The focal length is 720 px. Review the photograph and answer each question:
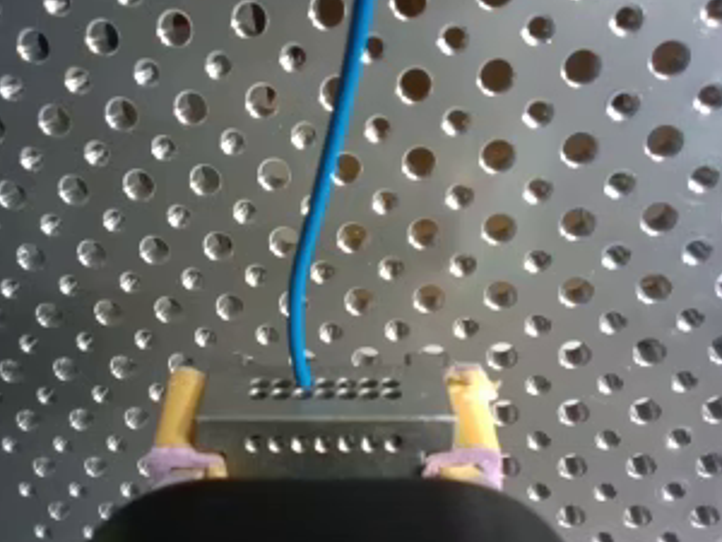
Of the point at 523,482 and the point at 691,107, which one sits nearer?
the point at 691,107

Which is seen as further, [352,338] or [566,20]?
[352,338]

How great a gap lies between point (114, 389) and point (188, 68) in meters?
0.11

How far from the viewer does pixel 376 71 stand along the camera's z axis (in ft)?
0.61

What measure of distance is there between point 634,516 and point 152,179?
7.31 inches

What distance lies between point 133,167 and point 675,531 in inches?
7.97

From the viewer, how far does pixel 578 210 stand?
0.673 feet

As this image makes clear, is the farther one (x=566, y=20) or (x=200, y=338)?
(x=200, y=338)

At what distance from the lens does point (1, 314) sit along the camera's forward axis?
0.23 metres

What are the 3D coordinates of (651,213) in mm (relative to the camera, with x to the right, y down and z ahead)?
(79, -16, 203)

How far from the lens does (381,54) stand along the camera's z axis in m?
0.19

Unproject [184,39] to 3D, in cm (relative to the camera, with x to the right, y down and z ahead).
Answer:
(-4.6, -6.0, 18.9)

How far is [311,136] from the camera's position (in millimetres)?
200

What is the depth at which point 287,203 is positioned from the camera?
0.20 m

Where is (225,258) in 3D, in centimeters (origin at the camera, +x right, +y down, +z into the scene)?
(-4.0, -0.4, 21.3)

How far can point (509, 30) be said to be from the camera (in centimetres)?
18.1

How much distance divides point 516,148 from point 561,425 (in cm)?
8.8

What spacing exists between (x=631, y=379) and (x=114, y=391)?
162mm

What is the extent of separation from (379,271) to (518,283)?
3.9 cm

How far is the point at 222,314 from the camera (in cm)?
22.1

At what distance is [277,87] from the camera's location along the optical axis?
191 mm
